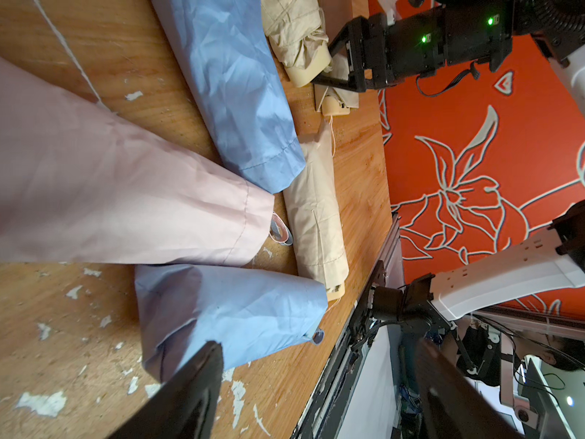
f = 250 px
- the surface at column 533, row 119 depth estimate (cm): 46.9
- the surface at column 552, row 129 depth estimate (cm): 45.8
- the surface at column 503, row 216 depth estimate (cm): 57.2
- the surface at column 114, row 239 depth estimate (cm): 11.8
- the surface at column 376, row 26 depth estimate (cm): 26.0
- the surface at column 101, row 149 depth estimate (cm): 11.1
